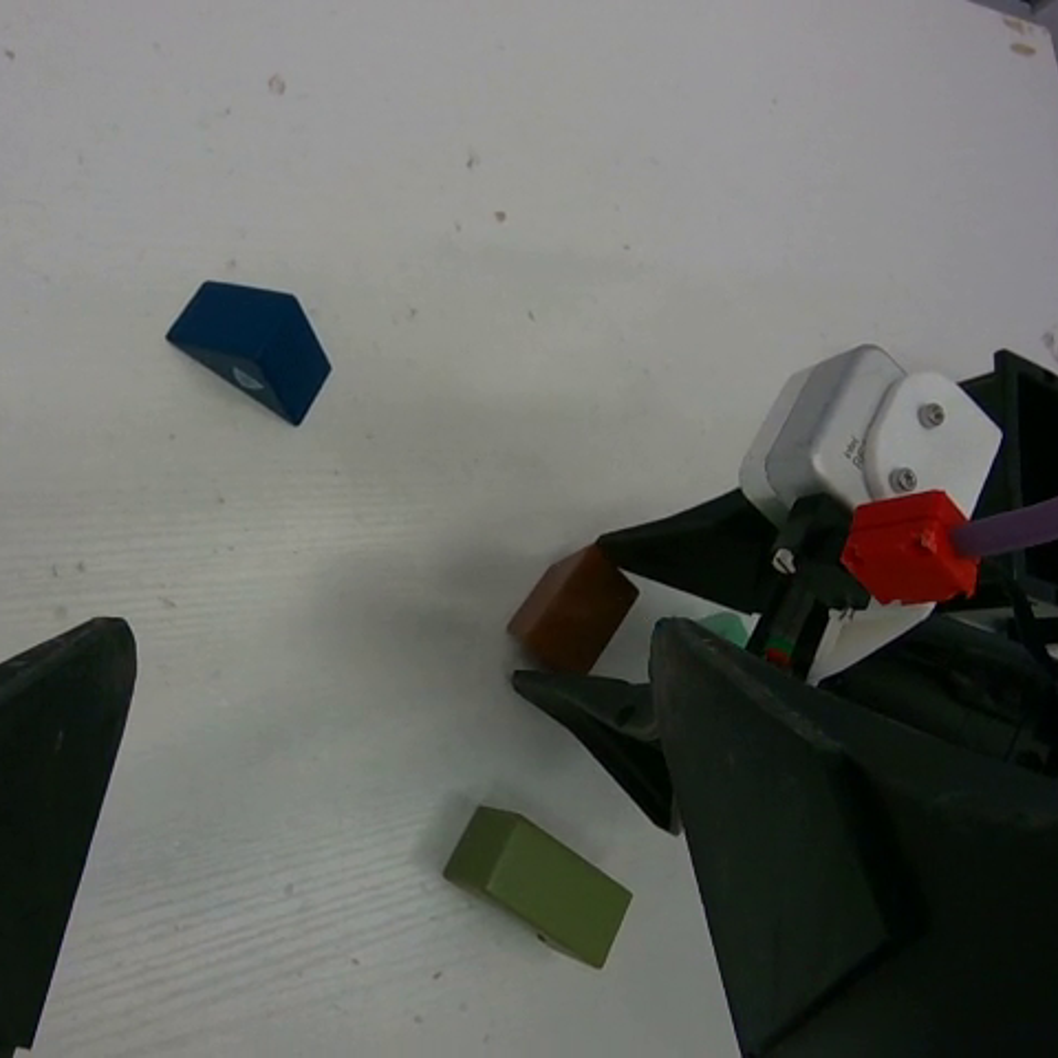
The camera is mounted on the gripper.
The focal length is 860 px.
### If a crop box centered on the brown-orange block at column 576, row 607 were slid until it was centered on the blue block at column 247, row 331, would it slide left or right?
left

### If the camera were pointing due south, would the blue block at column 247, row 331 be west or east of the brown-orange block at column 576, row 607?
east

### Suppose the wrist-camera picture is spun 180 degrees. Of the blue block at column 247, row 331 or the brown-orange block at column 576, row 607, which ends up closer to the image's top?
the brown-orange block

